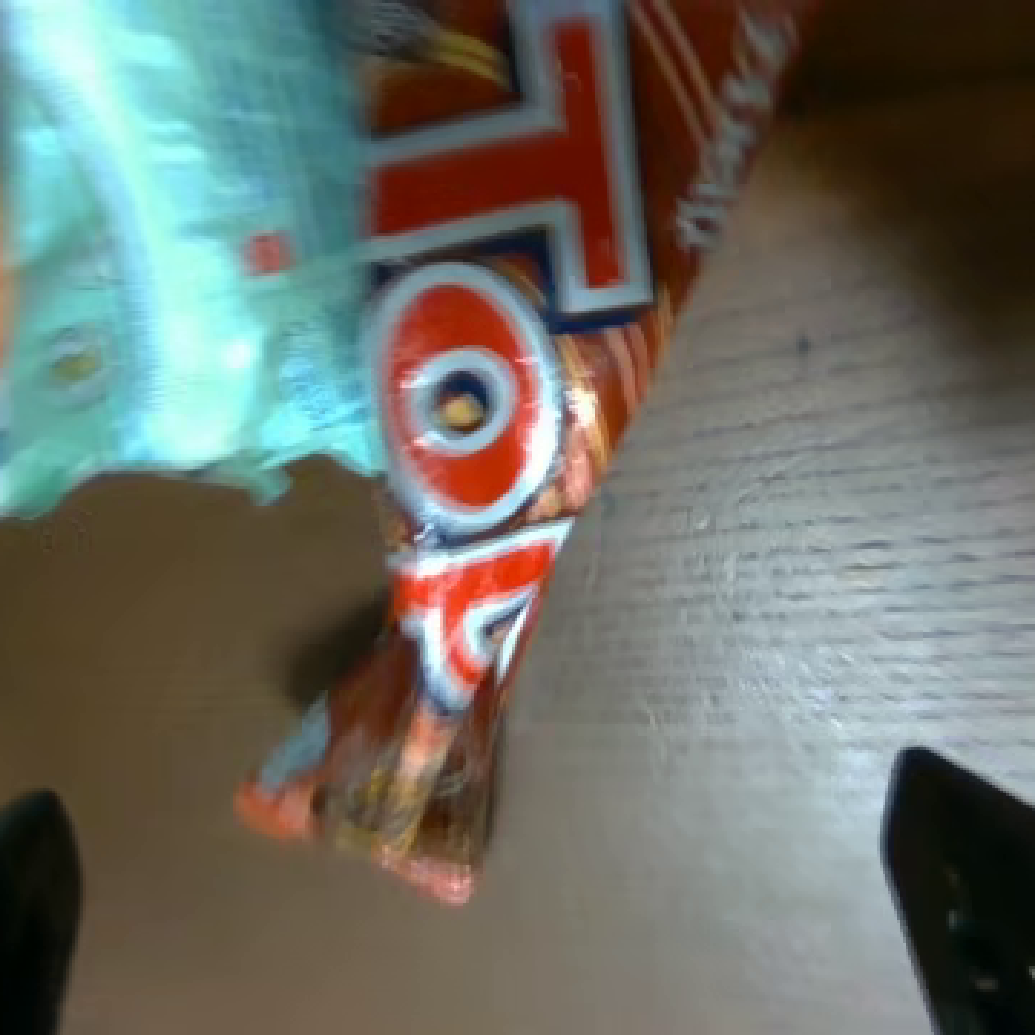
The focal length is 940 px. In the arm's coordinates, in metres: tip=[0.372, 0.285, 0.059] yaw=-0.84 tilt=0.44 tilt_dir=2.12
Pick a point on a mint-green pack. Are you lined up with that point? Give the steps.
Mint-green pack: pixel (179, 139)
Where the gripper would land: (636, 589)
Gap right in the image ≈ -0.048 m
Gap up in the image ≈ 0.069 m
Image right, in the arm's axes = (cos(yaw), sin(yaw)) = (cos(-0.84), sin(-0.84)) = (0.667, -0.745)
Image up, in the arm's axes = (-sin(yaw), cos(yaw)) = (0.745, 0.667)
Move = gap right * image right + gap up * image up = -0.048 * (0.667, -0.745) + 0.069 * (0.745, 0.667) = (0.019, 0.082) m
Goal = tip + move = (0.372, 0.285) + (0.019, 0.082) = (0.391, 0.367) m
Length of the move = sqrt(0.019^2 + 0.082^2) = 0.084 m
Lined up (within 0.02 m)? 0.084 >= 0.02, so no
